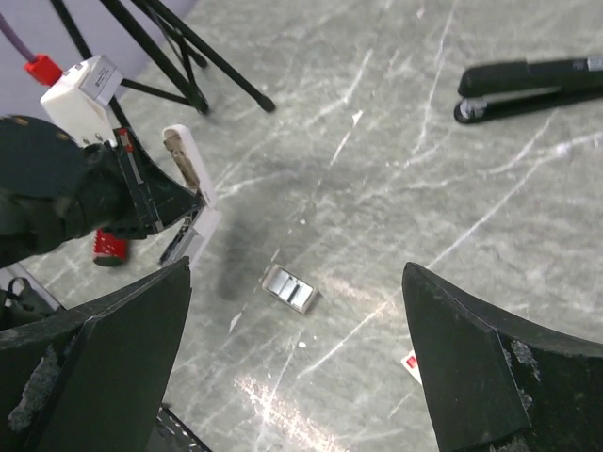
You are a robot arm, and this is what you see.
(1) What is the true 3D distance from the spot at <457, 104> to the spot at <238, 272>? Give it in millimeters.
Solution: 330 mm
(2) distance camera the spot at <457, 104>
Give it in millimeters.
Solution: 439 mm
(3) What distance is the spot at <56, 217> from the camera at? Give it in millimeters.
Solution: 234 mm
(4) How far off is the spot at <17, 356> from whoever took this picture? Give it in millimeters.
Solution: 62 mm
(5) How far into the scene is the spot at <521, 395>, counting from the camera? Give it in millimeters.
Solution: 66 mm
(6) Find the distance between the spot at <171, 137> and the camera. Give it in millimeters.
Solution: 395 mm
